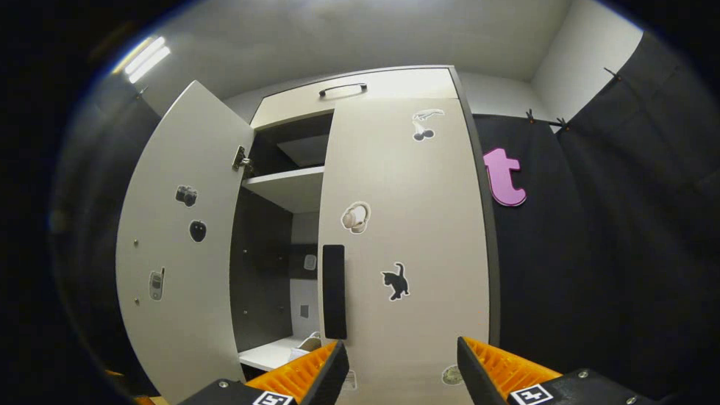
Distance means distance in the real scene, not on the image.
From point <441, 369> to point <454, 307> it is 4.5 inches.
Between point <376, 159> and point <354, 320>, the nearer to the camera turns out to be point <354, 320>.
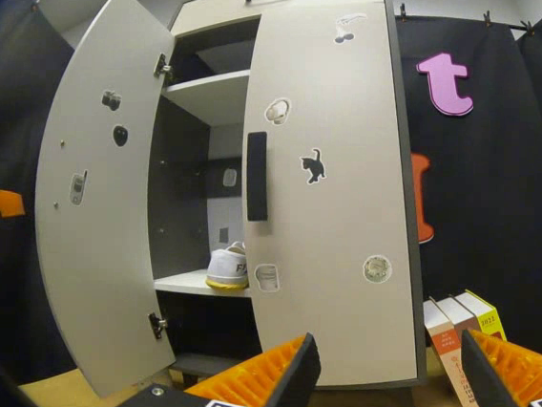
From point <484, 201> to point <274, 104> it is 28.4 inches.
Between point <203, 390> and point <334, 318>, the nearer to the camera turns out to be point <203, 390>.
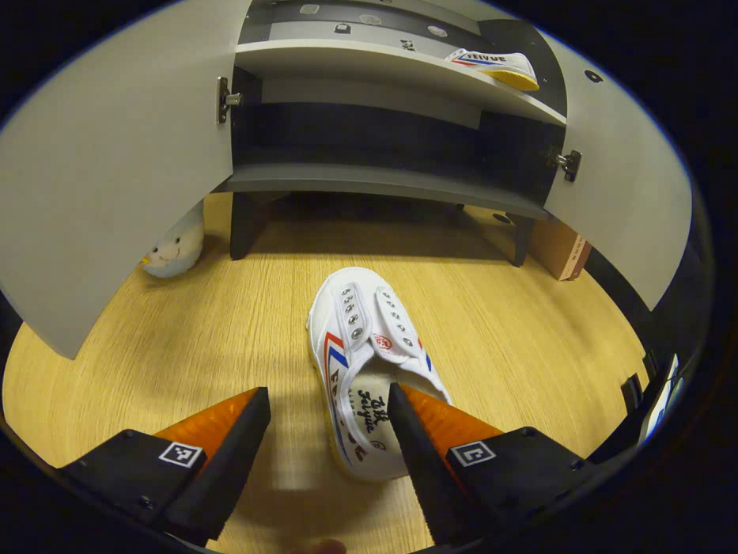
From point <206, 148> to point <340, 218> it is 12.3 inches.
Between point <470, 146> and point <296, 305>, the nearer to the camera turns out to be point <296, 305>.
